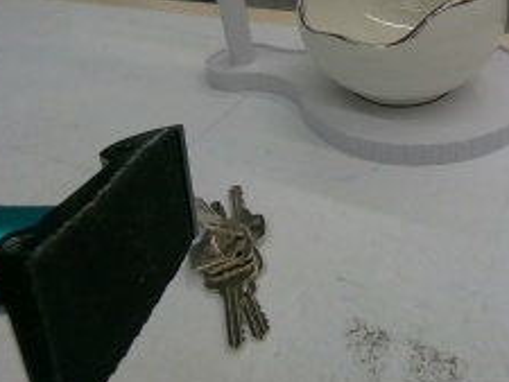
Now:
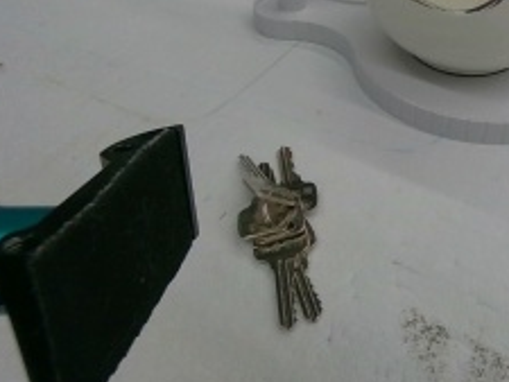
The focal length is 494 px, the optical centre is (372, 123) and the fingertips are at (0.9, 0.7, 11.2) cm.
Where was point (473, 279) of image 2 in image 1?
[413, 285]
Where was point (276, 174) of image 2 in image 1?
[227, 210]
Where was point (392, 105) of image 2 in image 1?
[335, 138]
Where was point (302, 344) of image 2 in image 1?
[250, 361]
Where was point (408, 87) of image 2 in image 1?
[349, 121]
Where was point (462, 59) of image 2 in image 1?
[396, 91]
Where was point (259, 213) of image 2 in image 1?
[209, 246]
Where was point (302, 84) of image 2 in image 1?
[252, 129]
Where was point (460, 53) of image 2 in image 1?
[393, 84]
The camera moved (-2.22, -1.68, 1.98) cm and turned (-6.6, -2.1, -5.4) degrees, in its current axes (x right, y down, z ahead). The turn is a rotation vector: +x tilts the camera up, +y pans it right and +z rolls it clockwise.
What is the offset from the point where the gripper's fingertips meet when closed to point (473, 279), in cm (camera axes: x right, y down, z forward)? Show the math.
In image 1: (413, 285)
Lens distortion: small
With the camera's turn undone = (413, 285) rotated by (6.6, 2.1, 5.4) degrees = (417, 228)
Parallax in x = 417 - 473 = -56 px
Pixels from centre = 417 - 372 = 45 px
Depth = (focal length * move right - pixels from centre * move ahead) / parallax = (494 * (-2.22) - 45 * 1.98) / (-56) = (-1096.68 - 89.1) / (-56) = -1185.78 / (-56) = 21.2 cm
Right of the camera = (x - centre x) * depth / focal length = (473 - 372) * 21.2 / 494 = 4.3 cm
Down from the camera = (y - centre y) * depth / focal length = (279 - 123) * 21.2 / 494 = 6.7 cm
Offset = (right, down, depth) - fingertips = (4.3, 6.7, 21.2) - (0.9, 0.7, 11.2) = (3.4, 6.0, 10.0) cm
If I closed now, would that point be between the fingertips? no
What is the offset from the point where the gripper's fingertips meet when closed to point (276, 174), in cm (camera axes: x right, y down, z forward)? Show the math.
In image 1: (227, 210)
Lens distortion: small
With the camera's turn undone = (227, 210) rotated by (6.6, 2.1, 5.4) degrees = (243, 139)
Parallax in y = 139 - 174 = -35 px
Pixels from centre = 139 - 123 = 16 px
Depth = (focal length * move down - pixels from centre * move ahead) / parallax = (494 * (-1.68) - 16 * 1.98) / (-35) = (-829.92 - 31.68) / (-35) = -861.6 / (-35) = 24.6 cm
Right of the camera = (x - centre x) * depth / focal length = (276 - 372) * 24.6 / 494 = -4.8 cm
Down from the camera = (y - centre y) * depth / focal length = (174 - 123) * 24.6 / 494 = 2.5 cm
Offset = (right, down, depth) - fingertips = (-4.8, 2.5, 24.6) - (0.9, 0.7, 11.2) = (-5.7, 1.8, 13.4) cm
If I closed now, would that point be between the fingertips? no
